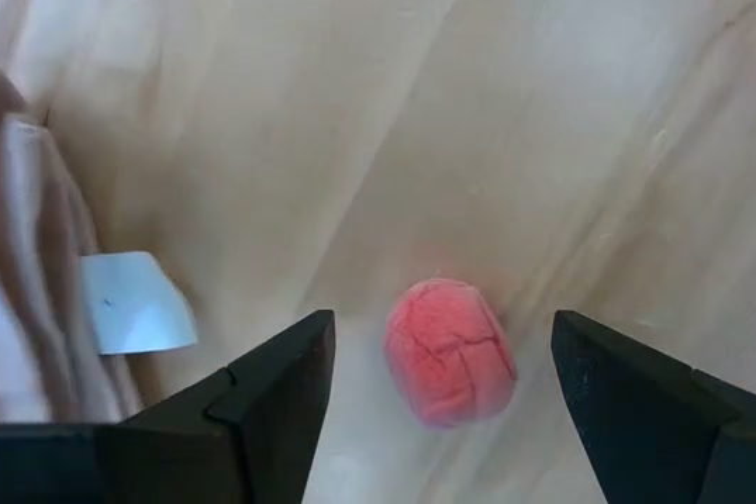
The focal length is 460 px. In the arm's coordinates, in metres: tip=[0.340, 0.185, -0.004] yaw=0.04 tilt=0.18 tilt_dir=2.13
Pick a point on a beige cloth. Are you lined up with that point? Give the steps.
Beige cloth: at (37, 376)
Going straight down, the gripper lands at: (454, 334)
Gap right in the picture ≈ -0.098 m
Gap up in the picture ≈ -0.008 m
Picture right, in the arm's axes = (cos(yaw), sin(yaw)) = (cos(0.04), sin(0.04)) = (0.999, 0.040)
Picture up, in the arm's axes = (-sin(yaw), cos(yaw)) = (-0.040, 0.999)
Move = gap right × picture right + gap up × picture up = -0.098 × (0.999, 0.040) + (-0.008) × (-0.040, 0.999) = (-0.098, -0.012) m
Goal = tip + move = (0.340, 0.185) + (-0.098, -0.012) = (0.242, 0.173) m
Length of the move = √((-0.098)² + (-0.012)²) = 0.099 m
Lined up (within 0.02 m)? 0.099 ≥ 0.02, so no
